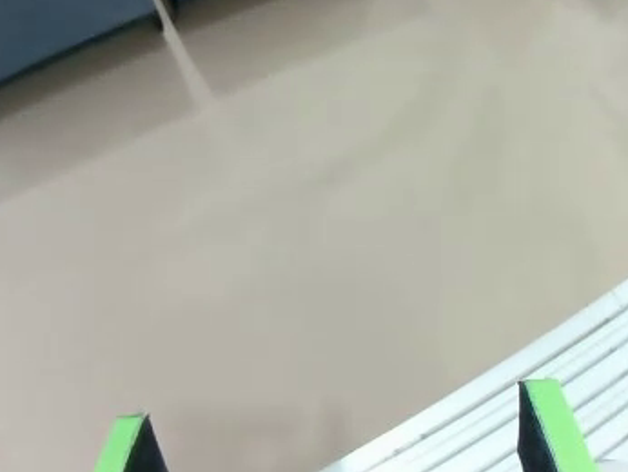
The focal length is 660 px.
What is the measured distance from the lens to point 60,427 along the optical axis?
471 millimetres

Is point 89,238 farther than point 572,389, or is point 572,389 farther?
point 572,389

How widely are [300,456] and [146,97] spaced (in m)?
0.319

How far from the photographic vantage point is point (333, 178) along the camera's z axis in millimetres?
536

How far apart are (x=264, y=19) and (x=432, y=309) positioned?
292 mm

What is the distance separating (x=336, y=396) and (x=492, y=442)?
0.230 metres

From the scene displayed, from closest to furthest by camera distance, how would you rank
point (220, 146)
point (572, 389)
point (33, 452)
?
1. point (33, 452)
2. point (220, 146)
3. point (572, 389)

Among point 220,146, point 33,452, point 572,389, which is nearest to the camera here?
point 33,452

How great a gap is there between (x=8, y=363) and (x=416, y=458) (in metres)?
0.390

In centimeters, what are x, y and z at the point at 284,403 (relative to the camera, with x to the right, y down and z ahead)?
(-2.3, 12.7, 49.0)

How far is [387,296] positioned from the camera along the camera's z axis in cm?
51.5

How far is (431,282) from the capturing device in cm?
52.1

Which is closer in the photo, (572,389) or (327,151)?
(327,151)

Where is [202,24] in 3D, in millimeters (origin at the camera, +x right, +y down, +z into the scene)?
(-100, -187, 562)

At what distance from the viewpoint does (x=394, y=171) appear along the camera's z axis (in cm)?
54.1

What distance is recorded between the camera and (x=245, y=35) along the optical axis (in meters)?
0.562

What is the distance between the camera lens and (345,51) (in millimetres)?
565

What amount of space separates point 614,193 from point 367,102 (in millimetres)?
237

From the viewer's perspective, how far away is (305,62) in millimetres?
560

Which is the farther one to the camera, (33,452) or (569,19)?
(569,19)

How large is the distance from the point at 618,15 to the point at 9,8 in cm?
57.2

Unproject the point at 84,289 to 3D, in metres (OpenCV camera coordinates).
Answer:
(-0.181, 0.042, 0.499)

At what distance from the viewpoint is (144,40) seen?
0.554m
